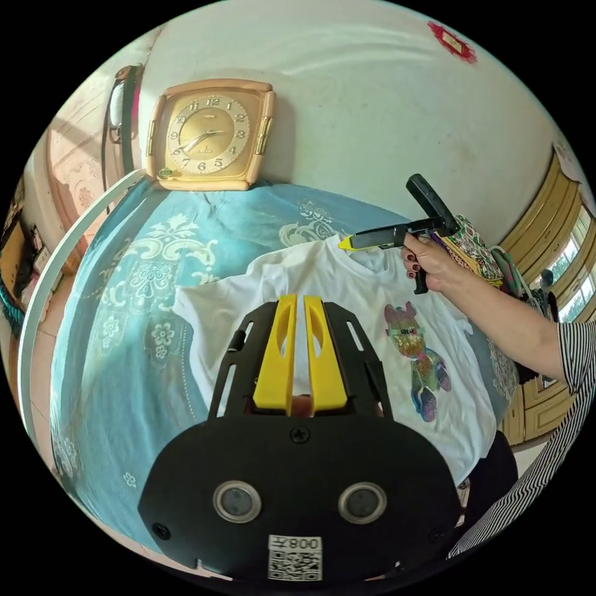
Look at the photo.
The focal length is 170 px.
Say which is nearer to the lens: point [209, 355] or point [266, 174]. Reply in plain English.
Of point [209, 355] and point [266, 174], the camera is closer to point [209, 355].

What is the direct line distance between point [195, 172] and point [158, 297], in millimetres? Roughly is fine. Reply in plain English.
A straight line from point [195, 172] to point [158, 297] would be 446 mm long.

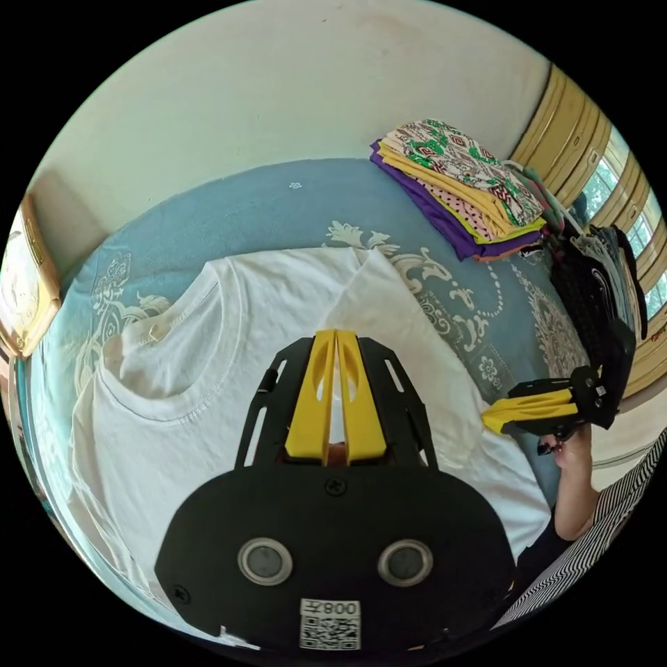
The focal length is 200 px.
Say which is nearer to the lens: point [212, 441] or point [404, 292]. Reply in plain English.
Of point [212, 441] and point [404, 292], the camera is closer to point [212, 441].

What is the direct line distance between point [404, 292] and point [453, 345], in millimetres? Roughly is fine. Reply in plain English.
A straight line from point [404, 292] to point [453, 345] would be 101 mm long.

